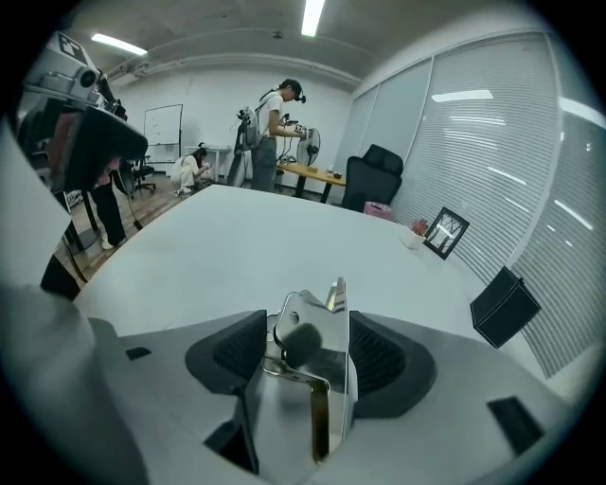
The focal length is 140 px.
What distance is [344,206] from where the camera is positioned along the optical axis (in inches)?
46.48

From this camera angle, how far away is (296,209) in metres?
0.367

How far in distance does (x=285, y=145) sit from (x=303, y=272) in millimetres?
3091

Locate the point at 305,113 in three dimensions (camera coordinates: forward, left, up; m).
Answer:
(2.368, -0.034, 2.677)

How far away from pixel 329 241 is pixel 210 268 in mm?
200

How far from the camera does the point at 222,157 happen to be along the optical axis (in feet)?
8.816

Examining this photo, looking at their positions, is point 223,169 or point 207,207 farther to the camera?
point 223,169

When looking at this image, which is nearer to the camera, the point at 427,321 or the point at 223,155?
the point at 427,321

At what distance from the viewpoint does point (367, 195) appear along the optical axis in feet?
3.663

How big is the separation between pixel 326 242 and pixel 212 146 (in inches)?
138.99

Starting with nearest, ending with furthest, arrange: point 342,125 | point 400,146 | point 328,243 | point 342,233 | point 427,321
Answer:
point 427,321 → point 328,243 → point 342,233 → point 400,146 → point 342,125

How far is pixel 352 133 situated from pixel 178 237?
2964mm

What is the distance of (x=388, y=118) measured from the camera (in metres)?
1.217

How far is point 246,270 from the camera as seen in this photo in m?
0.162

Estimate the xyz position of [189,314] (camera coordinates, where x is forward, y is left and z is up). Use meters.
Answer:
(0.100, 0.101, -0.063)

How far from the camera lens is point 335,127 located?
8.257 ft

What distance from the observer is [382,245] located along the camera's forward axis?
1.037ft
